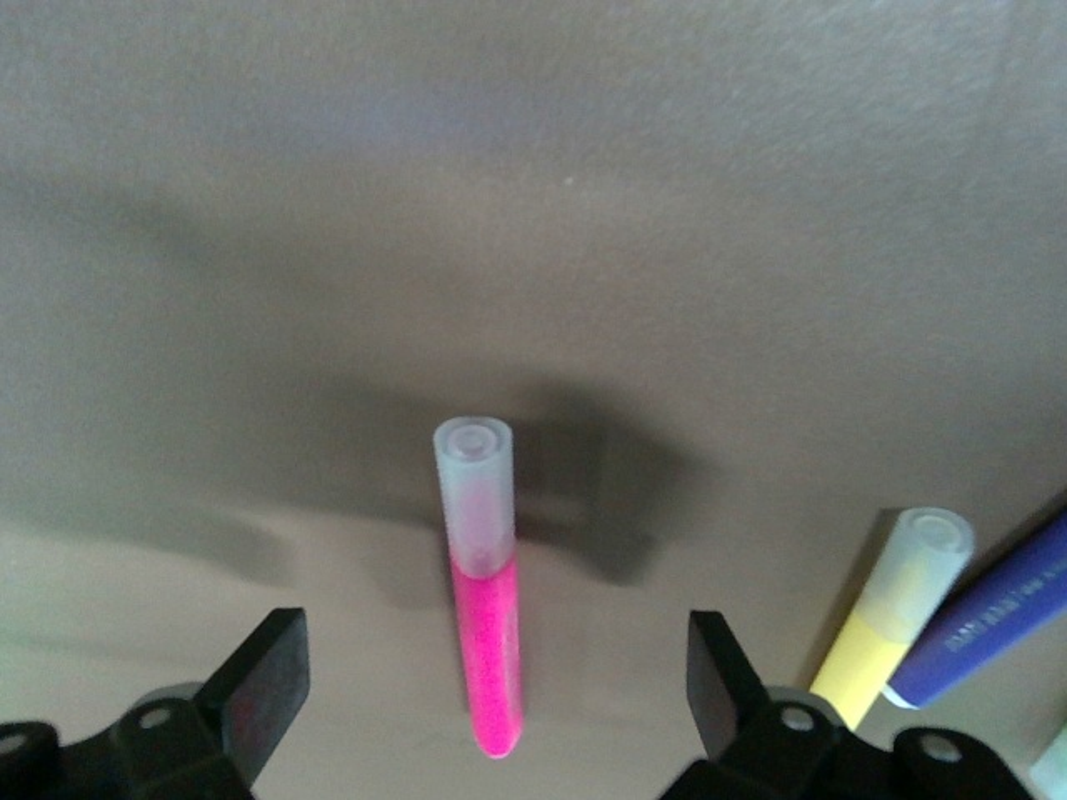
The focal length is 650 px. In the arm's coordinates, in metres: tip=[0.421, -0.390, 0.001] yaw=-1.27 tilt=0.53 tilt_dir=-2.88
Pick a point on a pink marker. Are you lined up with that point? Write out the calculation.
Pink marker: pixel (480, 584)
Spot straight below the gripper: (497, 650)
Gap right in the image ≈ -0.002 m
Gap up in the image ≈ 0.029 m
Image right, in the arm's axes = (cos(yaw), sin(yaw)) = (cos(-1.27), sin(-1.27)) = (0.296, -0.955)
Image up, in the arm's axes = (-sin(yaw), cos(yaw)) = (0.955, 0.296)
Move = gap right × image right + gap up × image up = -0.002 × (0.296, -0.955) + 0.029 × (0.955, 0.296) = (0.027, 0.010) m
New position = tip + move = (0.421, -0.390) + (0.027, 0.010) = (0.448, -0.380) m
Distance to move = √(0.027² + 0.010²) = 0.029 m
Lined up (within 0.02 m)? 0.029 ≥ 0.02, so no
